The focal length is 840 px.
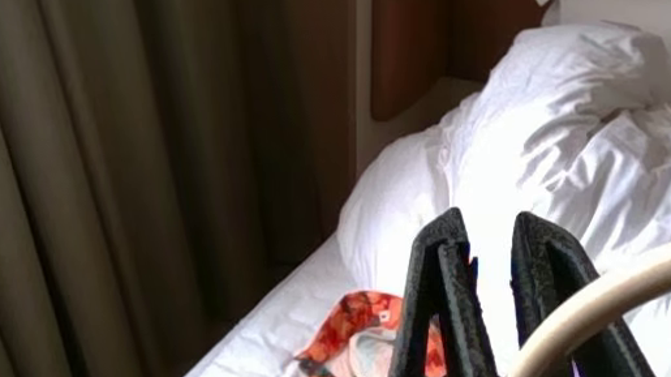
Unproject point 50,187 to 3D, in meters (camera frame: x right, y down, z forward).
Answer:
(-0.559, 0.003, 1.737)

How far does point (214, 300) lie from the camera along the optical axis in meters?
2.22

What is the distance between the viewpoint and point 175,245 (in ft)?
6.78

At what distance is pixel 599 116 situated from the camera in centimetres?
107.4

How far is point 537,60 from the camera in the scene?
3.893 ft

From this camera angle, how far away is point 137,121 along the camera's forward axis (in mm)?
1947

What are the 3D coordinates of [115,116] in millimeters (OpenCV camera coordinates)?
(-472, -150, 1908)

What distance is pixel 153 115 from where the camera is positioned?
6.476ft

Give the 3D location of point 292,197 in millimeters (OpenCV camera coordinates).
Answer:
(-113, 29, 2318)

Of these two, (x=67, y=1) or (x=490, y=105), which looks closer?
(x=490, y=105)

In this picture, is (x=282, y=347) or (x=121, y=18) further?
(x=121, y=18)

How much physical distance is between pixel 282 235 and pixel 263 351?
1052mm

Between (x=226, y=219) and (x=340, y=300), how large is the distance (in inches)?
36.04

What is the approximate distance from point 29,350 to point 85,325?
0.12m

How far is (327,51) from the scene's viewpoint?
212.4cm

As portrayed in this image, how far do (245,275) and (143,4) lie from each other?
2.339 ft

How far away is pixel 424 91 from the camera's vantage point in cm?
174.7

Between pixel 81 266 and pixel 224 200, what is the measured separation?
44.7cm

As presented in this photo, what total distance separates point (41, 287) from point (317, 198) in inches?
31.05

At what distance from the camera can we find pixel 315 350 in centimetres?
123.5
